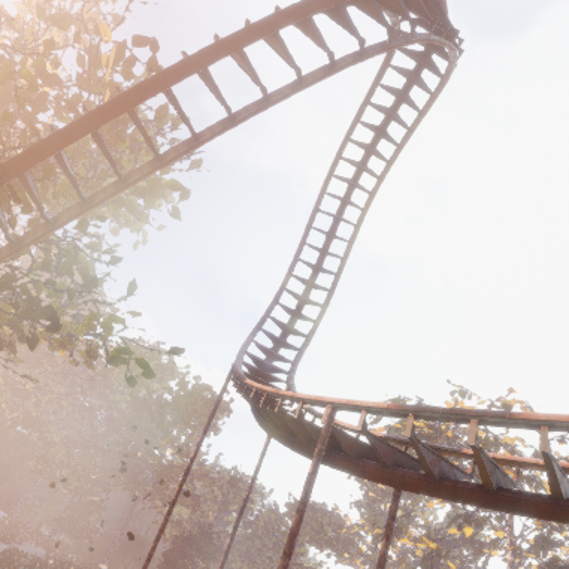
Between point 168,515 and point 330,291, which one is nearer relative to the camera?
point 168,515

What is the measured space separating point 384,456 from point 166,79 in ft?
28.3

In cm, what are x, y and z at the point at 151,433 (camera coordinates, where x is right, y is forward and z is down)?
(-1871, 6557, 2114)

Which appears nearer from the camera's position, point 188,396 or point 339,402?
point 339,402

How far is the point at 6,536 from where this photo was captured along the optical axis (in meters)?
50.3

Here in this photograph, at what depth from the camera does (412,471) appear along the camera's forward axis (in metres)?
8.02

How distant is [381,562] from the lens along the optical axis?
8.39 meters

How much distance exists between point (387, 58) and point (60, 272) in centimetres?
1310

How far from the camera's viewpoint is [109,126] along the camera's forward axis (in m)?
15.6

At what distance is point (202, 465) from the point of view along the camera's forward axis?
60666 millimetres

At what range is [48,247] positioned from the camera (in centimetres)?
1282

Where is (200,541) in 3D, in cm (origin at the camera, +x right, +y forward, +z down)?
(-864, 4738, 2653)

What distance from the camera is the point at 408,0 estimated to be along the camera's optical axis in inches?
505

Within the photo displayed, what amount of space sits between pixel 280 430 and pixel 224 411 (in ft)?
187

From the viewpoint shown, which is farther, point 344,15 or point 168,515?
point 168,515

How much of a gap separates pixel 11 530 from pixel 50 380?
18.6 metres

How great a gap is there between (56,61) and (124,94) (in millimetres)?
4504

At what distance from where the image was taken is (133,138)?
1723cm

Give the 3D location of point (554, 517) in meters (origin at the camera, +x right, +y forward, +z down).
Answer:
(3.71, 6.41, 3.22)

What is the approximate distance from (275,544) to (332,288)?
55.1m

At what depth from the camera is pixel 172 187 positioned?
16.3 meters

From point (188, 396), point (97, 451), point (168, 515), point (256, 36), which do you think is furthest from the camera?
point (188, 396)

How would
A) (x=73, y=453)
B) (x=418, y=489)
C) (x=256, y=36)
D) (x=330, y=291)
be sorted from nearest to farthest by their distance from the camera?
(x=418, y=489)
(x=256, y=36)
(x=330, y=291)
(x=73, y=453)
